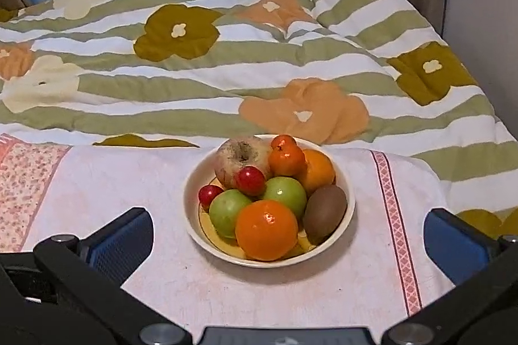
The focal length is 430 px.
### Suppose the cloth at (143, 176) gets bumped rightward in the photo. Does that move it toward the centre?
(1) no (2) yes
2

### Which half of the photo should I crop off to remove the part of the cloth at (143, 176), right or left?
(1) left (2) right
1

